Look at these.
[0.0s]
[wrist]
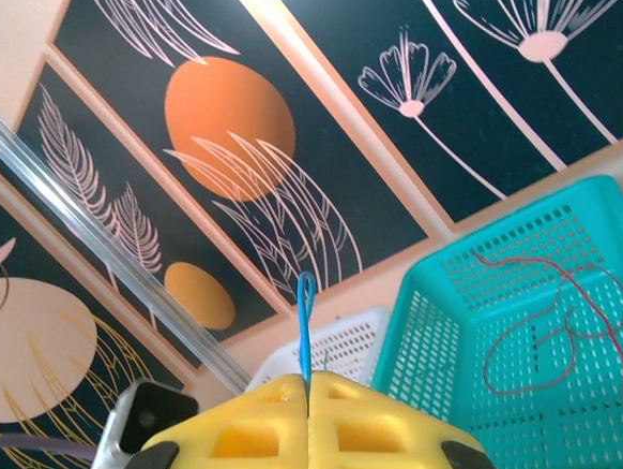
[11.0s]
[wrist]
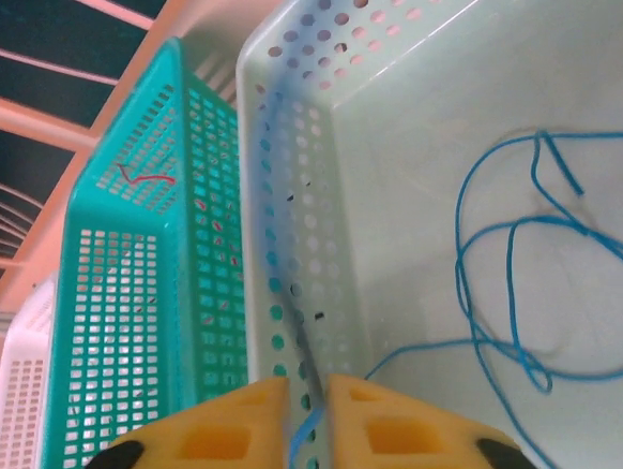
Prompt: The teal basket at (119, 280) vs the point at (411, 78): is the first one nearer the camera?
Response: No

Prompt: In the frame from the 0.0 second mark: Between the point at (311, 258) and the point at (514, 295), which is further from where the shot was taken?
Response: The point at (311, 258) is the farther one.

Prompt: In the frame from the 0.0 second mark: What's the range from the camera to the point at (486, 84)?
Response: About 19.2 in.

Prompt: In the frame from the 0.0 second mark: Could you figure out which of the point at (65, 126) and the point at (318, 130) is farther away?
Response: The point at (65, 126), I'd say.

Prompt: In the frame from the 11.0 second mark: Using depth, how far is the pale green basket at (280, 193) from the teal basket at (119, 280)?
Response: Best guess: 10.5 in.

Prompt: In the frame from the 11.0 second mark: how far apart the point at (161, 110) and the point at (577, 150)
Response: Somewhere around 11.7 in.

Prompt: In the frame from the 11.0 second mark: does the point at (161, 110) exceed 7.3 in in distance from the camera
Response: Yes

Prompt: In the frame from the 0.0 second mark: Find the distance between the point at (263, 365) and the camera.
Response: Roughly 26.7 in from the viewpoint.

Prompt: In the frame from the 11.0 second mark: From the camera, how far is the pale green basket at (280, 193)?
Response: 10.0 in or so.

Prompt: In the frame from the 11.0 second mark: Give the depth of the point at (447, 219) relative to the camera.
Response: About 9.1 in from the camera.

